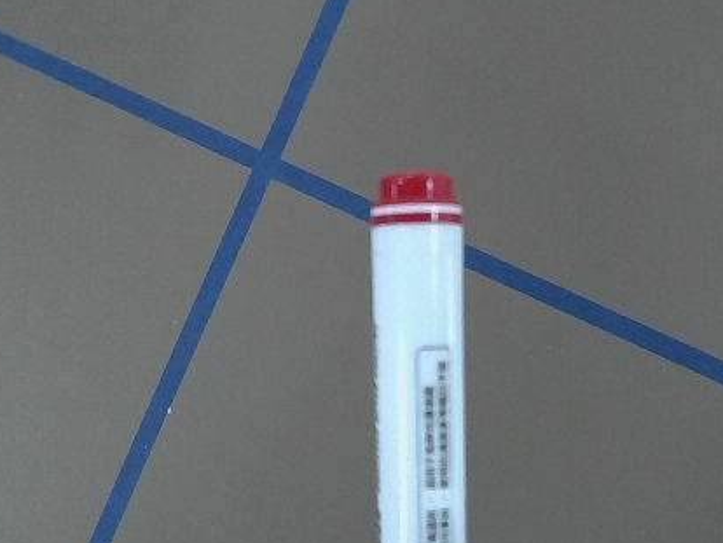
Prompt: Camera-to-point at (210, 77) range?
Options: 248 mm | 394 mm
Response: 394 mm

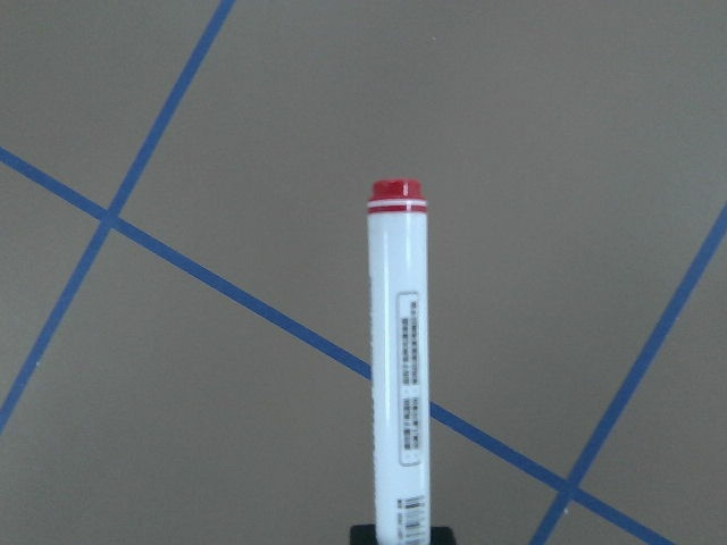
Prompt: Camera-to-point at (151, 319) range?
Options: 413 mm | 610 mm
Response: 413 mm

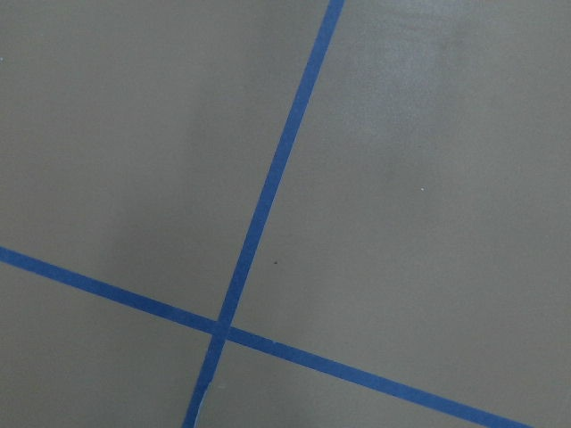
Prompt: Camera-to-point at (84, 84) range?
Options: 820 mm | 412 mm | 293 mm | 581 mm
Response: 293 mm

